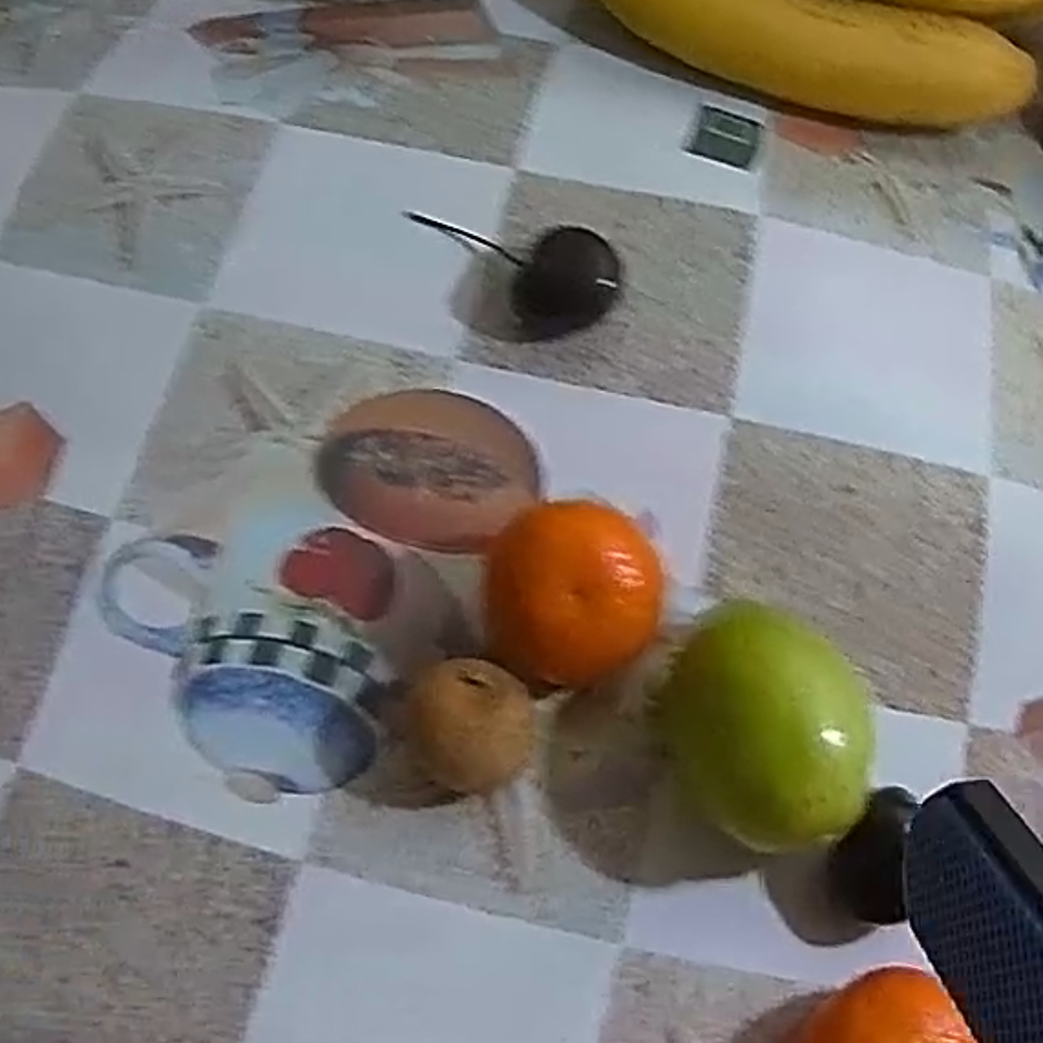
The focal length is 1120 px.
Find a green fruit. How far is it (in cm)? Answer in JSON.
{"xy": [760, 711], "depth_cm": 19.0}
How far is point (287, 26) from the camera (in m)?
0.33
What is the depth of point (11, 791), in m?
0.22
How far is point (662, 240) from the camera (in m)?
0.28
